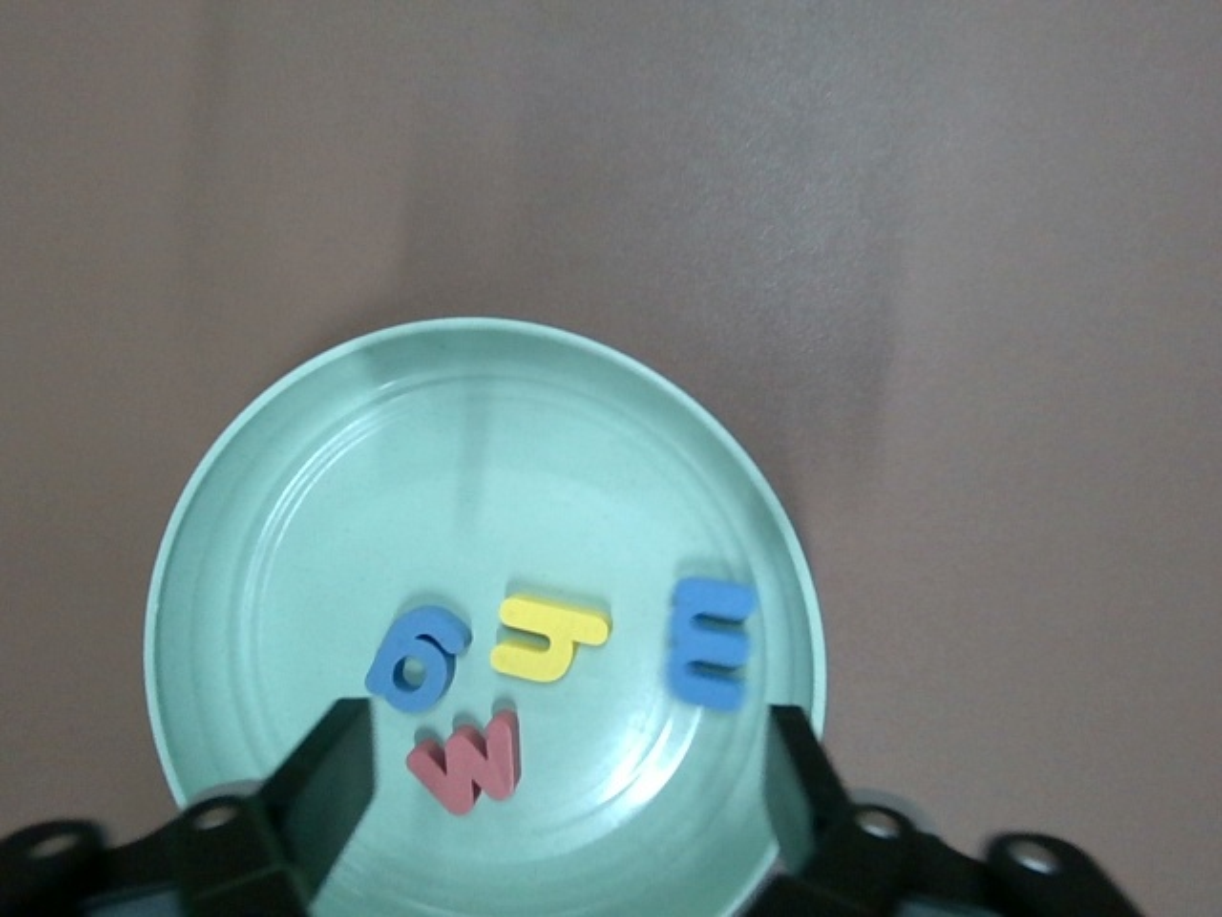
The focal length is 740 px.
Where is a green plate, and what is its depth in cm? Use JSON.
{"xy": [455, 463], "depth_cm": 23.1}
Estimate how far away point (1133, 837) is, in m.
0.22
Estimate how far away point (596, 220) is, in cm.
23.1
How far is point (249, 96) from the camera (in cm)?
24.2
